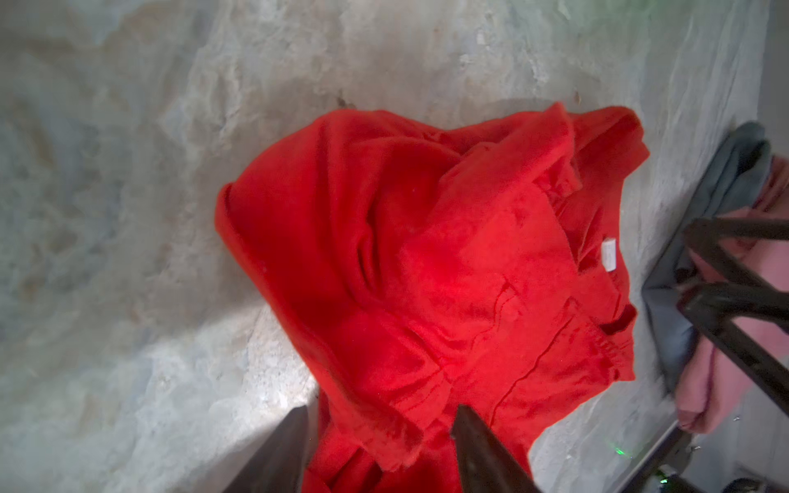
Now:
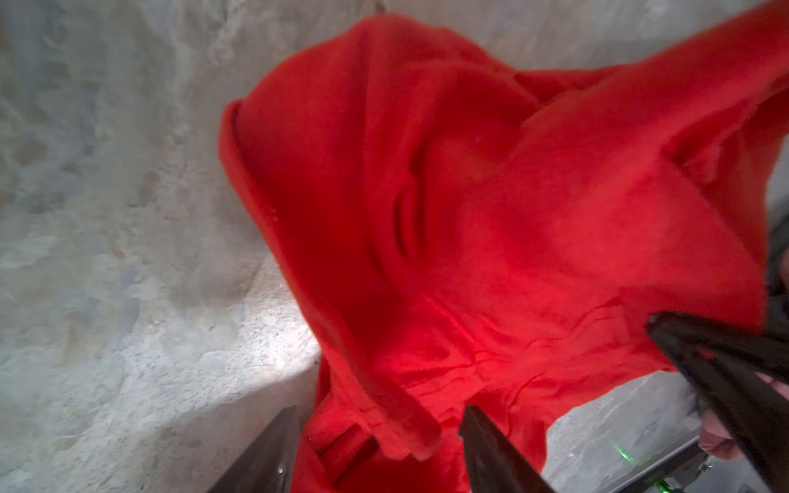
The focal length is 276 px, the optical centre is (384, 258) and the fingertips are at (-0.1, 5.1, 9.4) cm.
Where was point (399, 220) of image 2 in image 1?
[362, 259]
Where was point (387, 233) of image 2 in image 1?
[355, 271]
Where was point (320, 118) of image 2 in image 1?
[295, 189]
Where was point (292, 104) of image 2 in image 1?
[273, 180]
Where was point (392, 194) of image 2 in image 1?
[355, 241]
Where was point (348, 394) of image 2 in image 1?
[343, 416]
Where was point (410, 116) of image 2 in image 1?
[362, 182]
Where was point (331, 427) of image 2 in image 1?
[335, 456]
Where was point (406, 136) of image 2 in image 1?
[360, 197]
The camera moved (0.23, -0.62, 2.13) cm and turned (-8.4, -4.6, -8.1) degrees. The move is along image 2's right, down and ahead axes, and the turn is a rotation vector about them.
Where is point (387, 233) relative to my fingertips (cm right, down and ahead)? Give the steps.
Match in image 1: (355, 271)
Lens distortion: small
Corrected for the turn = (355, 271) rotated by (8.4, 4.6, 8.1) degrees = (378, 228)
Shift in x = 378 - 387 = -9 px, too small to triangulate
Estimated depth: about 10.7 cm
Right of the camera = (x - centre x) * depth / focal length = (387 - 384) * 10.7 / 276 = 0.1 cm
Down from the camera = (y - centre y) * depth / focal length = (233 - 258) * 10.7 / 276 = -1.0 cm
Offset = (right, down, depth) - fingertips = (0.1, -1.0, 10.7) - (-0.1, 5.1, 9.4) = (0.2, -6.1, 1.3) cm
Between the fingers? no
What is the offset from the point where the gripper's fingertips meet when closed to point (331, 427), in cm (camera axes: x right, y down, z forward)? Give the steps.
Match in image 1: (335, 456)
Lens distortion: small
Corrected for the turn = (335, 456) rotated by (8.4, 4.6, 8.1) degrees = (339, 392)
Shift in y = 392 - 427 = -35 px
Pixels from centre = 392 - 258 = 134 px
Depth = (focal length * move down - pixels from centre * move ahead) / shift = (276 * (-0.62) - 134 * 2.13) / (-35) = (-171.12 - 285.42) / (-35) = -456.54 / (-35) = 13.0 cm
Right of the camera: about -2.4 cm
Down from the camera: about 7.4 cm
Offset = (right, down, depth) - fingertips = (-2.4, 7.4, 13.0) - (-0.1, 5.1, 9.4) = (-2.3, 2.3, 3.6) cm
Between the fingers? no
